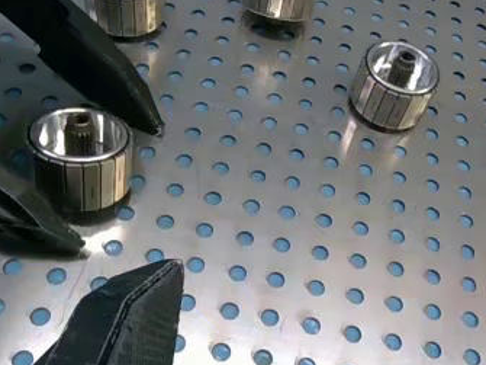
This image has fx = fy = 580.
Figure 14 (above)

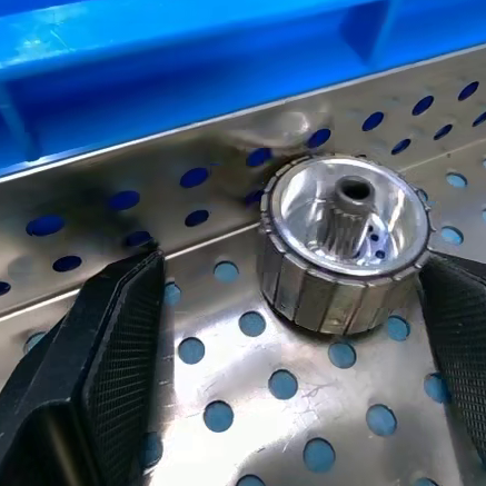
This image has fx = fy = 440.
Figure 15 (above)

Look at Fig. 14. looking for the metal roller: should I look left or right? left
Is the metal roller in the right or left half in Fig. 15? right
